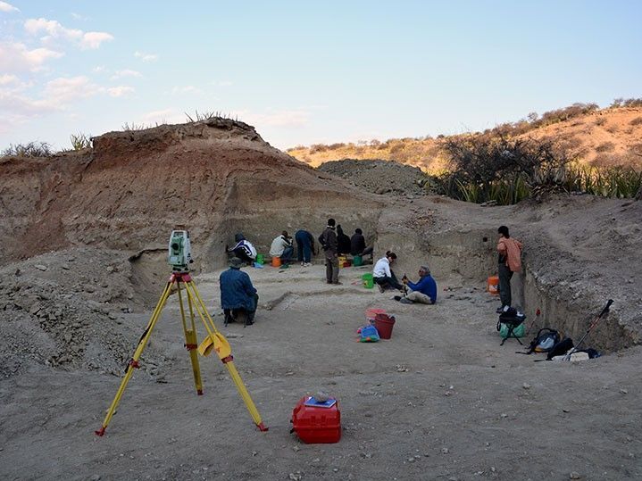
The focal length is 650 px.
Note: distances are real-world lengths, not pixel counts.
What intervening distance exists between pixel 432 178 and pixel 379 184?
241 cm

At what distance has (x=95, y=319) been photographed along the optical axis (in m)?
9.04

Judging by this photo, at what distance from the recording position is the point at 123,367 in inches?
325

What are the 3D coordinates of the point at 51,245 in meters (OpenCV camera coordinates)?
(-7.49, 0.15, 17.96)

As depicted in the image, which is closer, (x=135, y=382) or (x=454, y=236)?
(x=135, y=382)

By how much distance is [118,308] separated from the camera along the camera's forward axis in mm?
12603

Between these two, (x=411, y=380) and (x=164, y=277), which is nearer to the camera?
(x=411, y=380)

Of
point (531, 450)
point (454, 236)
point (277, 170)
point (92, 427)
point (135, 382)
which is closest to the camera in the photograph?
point (531, 450)

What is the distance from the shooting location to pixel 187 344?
256 inches

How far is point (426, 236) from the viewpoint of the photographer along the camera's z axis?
612 inches

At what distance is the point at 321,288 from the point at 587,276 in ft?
19.3

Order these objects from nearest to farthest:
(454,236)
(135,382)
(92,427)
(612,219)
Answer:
(92,427), (135,382), (612,219), (454,236)

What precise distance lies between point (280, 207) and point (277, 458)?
522 inches

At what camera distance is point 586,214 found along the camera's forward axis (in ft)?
44.9

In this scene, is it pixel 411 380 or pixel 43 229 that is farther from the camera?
pixel 43 229

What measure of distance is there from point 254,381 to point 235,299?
348 cm

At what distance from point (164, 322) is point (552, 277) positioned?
265 inches

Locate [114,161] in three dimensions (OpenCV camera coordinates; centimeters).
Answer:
(-595, -229, 1865)

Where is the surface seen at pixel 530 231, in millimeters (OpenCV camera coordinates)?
(4445, -189, 13692)

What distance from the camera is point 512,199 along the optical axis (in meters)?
17.8

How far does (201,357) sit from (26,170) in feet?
44.6

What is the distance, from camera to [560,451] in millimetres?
4666

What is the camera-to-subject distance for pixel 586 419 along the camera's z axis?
5.29m
